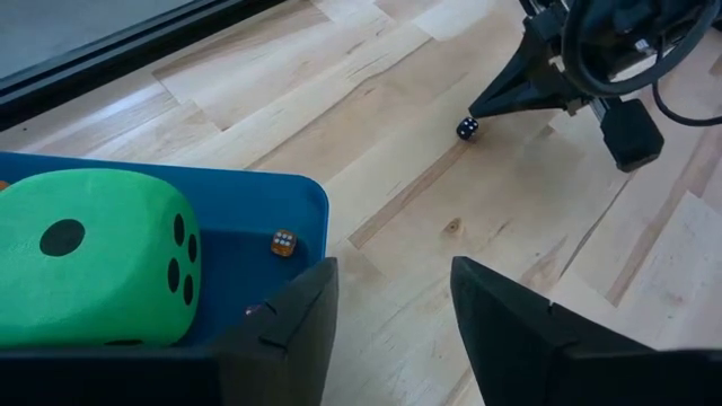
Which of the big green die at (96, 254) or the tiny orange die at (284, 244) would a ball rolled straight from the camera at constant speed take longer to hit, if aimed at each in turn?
the tiny orange die

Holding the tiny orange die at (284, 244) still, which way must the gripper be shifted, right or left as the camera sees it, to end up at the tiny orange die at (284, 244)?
left

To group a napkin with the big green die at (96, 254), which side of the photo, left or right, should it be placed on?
left

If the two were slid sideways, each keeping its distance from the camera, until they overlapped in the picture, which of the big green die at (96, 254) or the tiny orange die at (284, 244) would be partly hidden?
the tiny orange die

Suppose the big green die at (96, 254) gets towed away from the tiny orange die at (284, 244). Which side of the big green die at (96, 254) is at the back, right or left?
right

